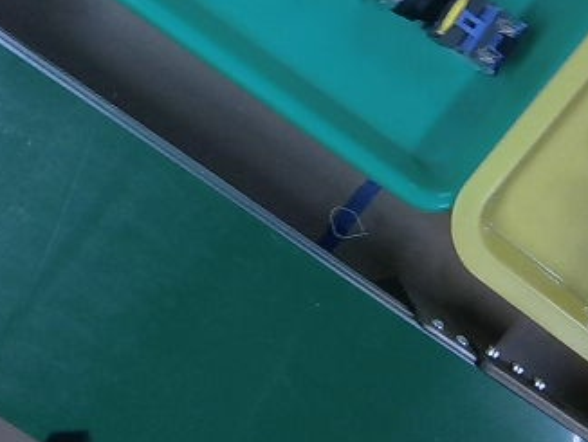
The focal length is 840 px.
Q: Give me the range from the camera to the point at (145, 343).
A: About 15.7 inches
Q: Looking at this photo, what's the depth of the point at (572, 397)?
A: About 19.2 inches
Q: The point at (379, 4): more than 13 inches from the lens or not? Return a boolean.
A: True
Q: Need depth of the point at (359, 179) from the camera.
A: About 17.8 inches
